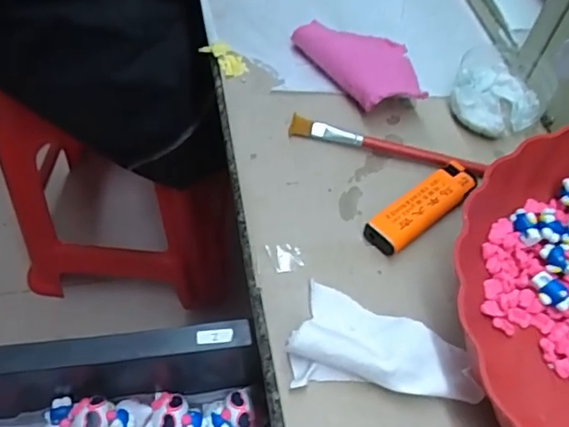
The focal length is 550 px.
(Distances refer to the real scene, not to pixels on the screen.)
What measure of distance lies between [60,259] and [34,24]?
0.49 metres

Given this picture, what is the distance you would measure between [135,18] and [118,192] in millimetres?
570

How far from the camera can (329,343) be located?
26.0 centimetres

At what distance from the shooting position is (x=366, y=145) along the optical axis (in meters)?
0.36

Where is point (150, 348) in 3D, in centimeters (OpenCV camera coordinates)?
(-7.4, 7.5, 30.4)

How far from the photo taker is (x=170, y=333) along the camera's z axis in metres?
0.31

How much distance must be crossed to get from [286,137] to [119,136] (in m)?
0.37

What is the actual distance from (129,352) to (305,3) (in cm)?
31.1

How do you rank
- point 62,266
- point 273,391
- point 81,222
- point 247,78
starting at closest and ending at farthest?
point 273,391 < point 247,78 < point 62,266 < point 81,222

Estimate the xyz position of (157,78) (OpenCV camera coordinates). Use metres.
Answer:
(-0.144, -0.154, 0.621)

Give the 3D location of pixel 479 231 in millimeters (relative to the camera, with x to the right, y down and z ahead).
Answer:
(108, 10, 303)

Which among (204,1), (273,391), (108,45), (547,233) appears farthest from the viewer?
(108,45)

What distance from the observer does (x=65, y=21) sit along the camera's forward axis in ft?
1.89

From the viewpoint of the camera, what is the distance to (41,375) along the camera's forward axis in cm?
31.1

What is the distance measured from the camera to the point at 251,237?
31.7cm

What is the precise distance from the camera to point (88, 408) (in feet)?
1.00

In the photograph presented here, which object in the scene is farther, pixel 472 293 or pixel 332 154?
pixel 332 154

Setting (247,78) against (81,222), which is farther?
(81,222)

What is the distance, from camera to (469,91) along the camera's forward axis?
389mm

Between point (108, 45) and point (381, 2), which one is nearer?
point (381, 2)

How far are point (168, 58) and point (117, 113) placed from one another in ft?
0.31

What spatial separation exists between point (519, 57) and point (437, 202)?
0.16m

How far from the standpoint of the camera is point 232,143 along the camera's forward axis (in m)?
0.36
